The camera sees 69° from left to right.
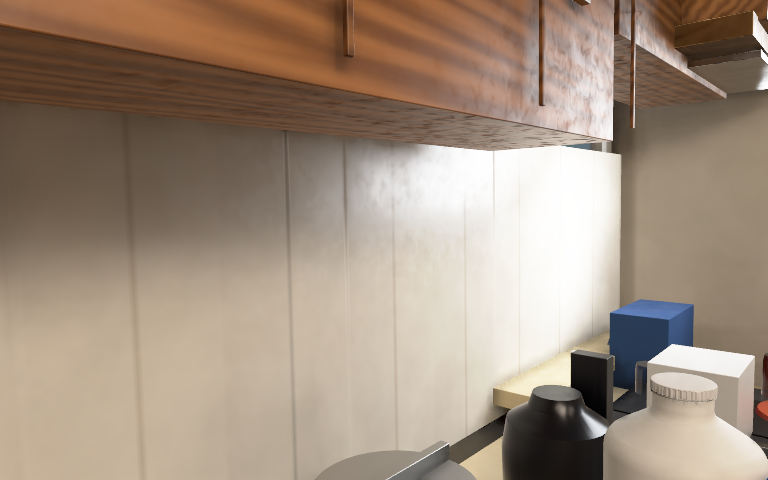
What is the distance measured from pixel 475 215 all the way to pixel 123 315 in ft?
3.191

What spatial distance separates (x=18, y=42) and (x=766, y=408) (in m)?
1.919

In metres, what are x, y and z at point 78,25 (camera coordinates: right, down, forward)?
(-0.217, -0.152, 0.399)

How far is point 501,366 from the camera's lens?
1.679m

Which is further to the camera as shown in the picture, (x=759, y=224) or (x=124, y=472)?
(x=759, y=224)

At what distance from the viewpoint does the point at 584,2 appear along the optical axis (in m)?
1.007

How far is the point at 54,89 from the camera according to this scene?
0.565 meters

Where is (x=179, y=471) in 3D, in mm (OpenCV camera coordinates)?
(-329, 372, 904)

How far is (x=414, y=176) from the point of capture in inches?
52.57

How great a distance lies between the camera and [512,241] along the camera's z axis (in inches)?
67.11

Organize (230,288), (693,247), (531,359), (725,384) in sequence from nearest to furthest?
(230,288), (725,384), (531,359), (693,247)

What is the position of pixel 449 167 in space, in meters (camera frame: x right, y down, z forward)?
(0.168, -0.186, 1.443)

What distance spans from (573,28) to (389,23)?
0.530 metres

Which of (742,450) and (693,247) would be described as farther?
(693,247)

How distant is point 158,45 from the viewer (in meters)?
0.443

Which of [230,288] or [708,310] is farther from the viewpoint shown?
[708,310]

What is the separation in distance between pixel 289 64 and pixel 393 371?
0.902 m

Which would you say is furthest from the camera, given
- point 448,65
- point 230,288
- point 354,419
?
point 354,419

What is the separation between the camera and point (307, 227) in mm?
1090

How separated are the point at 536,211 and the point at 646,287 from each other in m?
0.954

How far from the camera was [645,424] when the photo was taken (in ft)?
2.989

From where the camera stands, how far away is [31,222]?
73.4cm

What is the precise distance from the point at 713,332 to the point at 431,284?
153.5 cm
